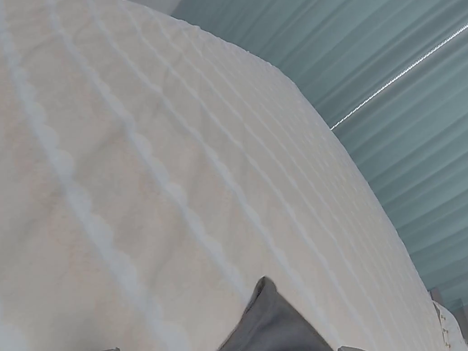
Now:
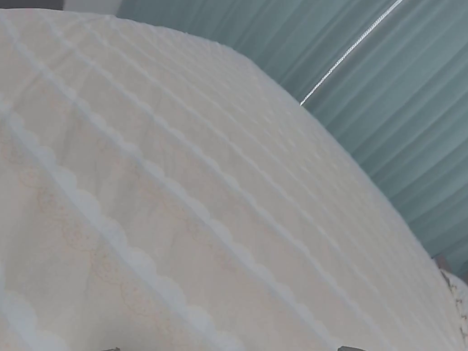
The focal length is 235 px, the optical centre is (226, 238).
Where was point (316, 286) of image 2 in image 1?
[340, 265]
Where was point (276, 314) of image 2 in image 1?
[319, 270]
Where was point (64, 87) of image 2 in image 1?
[187, 87]
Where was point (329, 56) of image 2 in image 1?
[362, 91]
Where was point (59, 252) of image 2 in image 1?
[213, 195]
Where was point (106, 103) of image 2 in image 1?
[215, 107]
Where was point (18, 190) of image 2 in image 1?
[183, 151]
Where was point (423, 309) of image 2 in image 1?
[413, 319]
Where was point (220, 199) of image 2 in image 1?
[287, 192]
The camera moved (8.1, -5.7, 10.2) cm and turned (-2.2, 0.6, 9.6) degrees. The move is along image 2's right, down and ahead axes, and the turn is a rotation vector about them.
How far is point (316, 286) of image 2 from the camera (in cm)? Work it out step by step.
Match in image 1: (340, 265)
Lens distortion: too large to triangulate
Depth by eye ≈ 25.8 cm
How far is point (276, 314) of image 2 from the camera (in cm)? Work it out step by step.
Match in image 1: (319, 270)
Lens distortion: small
With the camera's turn undone = (319, 270) rotated by (2.2, -0.6, -9.6) degrees = (319, 245)
Parallax in y = 245 − 314 = -69 px
Pixels from centre = 245 − 238 = 7 px
Depth = (focal length × move down − pixels from centre × move ahead) ÷ parallax = (235 × (-5.7) − 7 × 10.2) ÷ (-69) = (-1339.5 − 71.4) ÷ (-69) = -1410.9 ÷ (-69) = 20.4 cm
